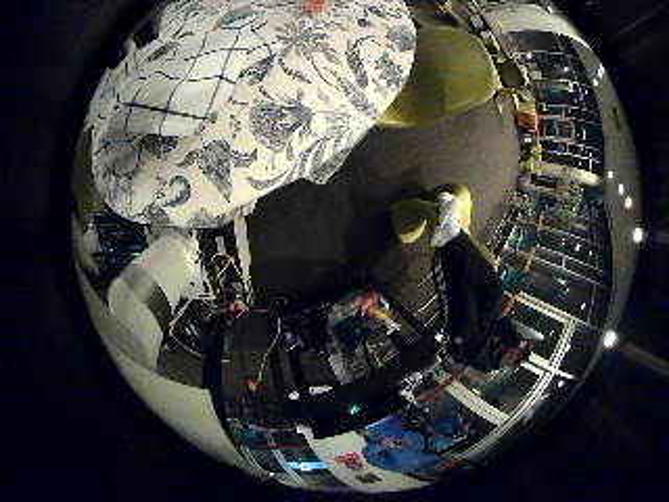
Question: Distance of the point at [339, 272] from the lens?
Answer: 1205 millimetres

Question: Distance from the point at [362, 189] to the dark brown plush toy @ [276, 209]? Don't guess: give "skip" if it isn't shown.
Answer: skip

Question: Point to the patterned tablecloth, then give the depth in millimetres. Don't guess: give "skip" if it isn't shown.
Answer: [251, 99], 158 millimetres

